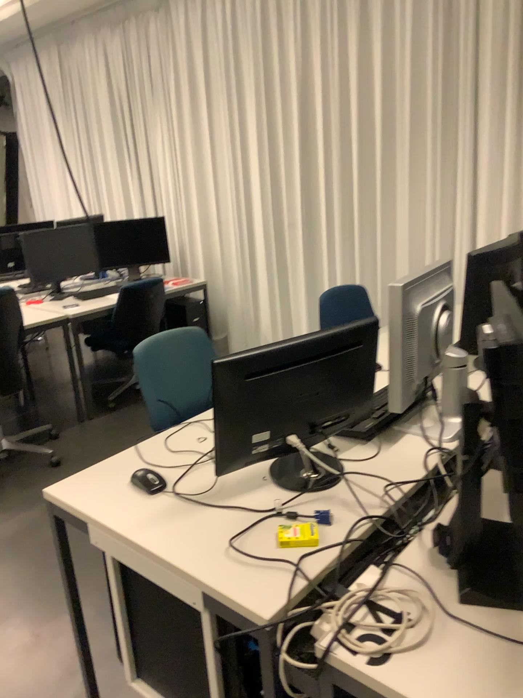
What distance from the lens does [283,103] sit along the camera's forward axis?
12.6 ft

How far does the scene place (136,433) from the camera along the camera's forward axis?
11.5 ft

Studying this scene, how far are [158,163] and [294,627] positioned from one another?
4.35 meters

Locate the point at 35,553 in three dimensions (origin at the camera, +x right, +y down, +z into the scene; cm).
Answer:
(-97, 91, 250)

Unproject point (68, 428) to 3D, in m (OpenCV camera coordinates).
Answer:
(-1.25, 0.57, 3.77)

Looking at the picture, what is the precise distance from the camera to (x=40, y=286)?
13.8ft

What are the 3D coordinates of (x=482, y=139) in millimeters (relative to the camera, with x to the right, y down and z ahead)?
(1171, -1067, 3055)

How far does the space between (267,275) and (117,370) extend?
1352 mm

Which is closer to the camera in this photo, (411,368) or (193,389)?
(411,368)

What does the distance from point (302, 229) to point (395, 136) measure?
904mm

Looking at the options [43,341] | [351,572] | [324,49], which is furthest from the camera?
[43,341]

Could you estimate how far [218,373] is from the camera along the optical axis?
51.2 inches

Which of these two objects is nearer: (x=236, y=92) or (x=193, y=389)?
(x=193, y=389)

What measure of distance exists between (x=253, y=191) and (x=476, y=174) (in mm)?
1659

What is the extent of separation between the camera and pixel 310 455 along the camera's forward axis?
153 cm

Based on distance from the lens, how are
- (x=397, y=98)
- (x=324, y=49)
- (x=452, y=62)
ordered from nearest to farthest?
(x=452, y=62) → (x=397, y=98) → (x=324, y=49)

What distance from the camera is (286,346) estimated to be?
4.57 feet

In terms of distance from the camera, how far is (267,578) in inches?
45.2

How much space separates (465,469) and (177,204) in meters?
4.06

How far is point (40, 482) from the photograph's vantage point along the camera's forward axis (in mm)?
3119

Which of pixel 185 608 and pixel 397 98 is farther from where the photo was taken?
pixel 397 98

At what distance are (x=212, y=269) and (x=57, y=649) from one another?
10.6 ft

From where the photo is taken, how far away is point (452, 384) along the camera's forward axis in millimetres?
1727
